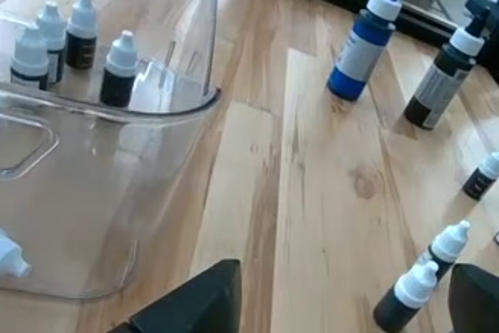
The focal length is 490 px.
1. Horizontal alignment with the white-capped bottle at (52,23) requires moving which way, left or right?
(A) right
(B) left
(B)
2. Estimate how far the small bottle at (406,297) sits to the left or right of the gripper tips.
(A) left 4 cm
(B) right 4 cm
(B)
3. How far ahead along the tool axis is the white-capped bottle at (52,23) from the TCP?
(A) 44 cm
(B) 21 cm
(B)
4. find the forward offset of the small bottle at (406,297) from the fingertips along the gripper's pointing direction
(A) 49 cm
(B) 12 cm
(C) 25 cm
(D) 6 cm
(B)
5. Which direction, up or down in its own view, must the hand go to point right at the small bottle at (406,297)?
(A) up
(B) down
(B)
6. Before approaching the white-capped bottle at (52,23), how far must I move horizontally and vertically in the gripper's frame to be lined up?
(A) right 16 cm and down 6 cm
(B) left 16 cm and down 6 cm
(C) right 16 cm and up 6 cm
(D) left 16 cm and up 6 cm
(D)
